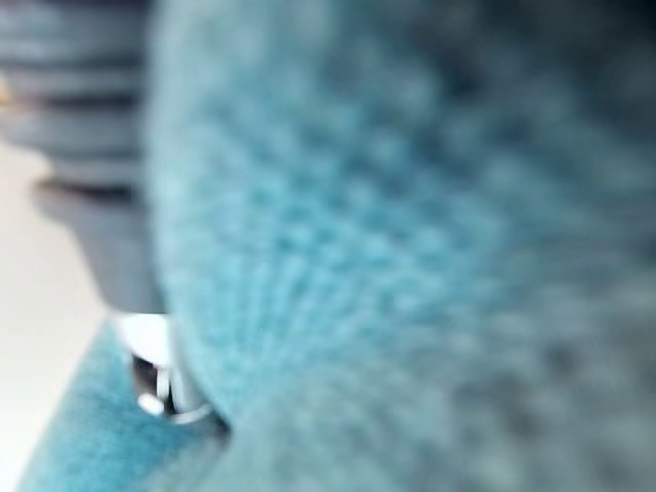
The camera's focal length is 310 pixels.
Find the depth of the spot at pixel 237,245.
0.076 meters
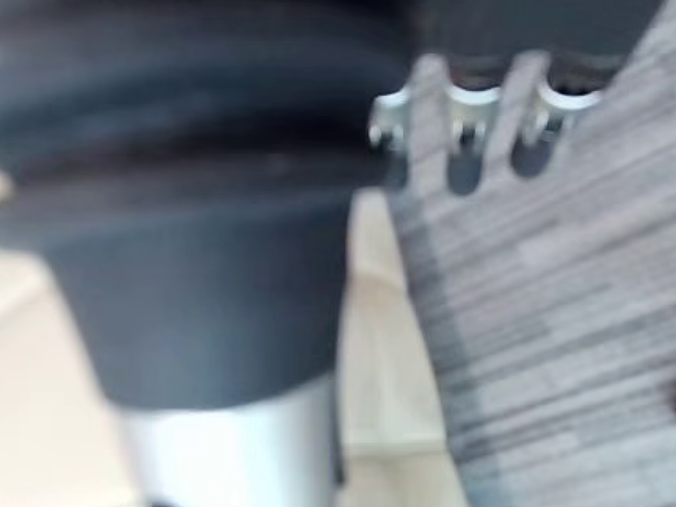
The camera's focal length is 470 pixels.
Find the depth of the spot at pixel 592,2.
0.068 meters
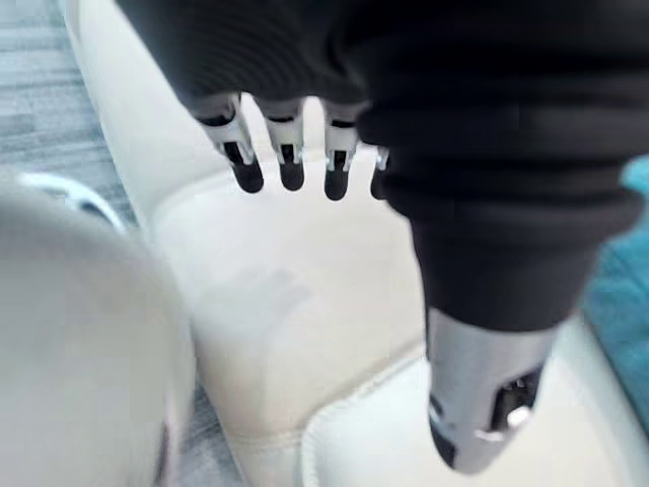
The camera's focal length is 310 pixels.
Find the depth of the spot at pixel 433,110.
0.038 meters
